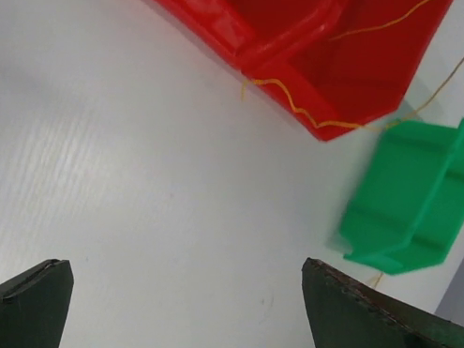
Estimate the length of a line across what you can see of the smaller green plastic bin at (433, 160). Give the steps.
True span ~ 17.3 cm
Edges: (378, 268), (448, 128)
Span in the image = sqrt((448 - 378)**2 + (268 - 128)**2) = 157 px
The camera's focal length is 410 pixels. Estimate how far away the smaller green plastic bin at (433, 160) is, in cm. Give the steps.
Depth = focal length * true span / span in the image = 410 * 17.3 / 157 = 45.2 cm
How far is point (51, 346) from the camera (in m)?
0.13
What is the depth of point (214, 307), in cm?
39.8
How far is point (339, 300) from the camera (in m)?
0.11
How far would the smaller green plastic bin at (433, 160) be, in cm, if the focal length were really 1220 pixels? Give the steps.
Depth = focal length * true span / span in the image = 1220 * 17.3 / 157 = 134.4 cm
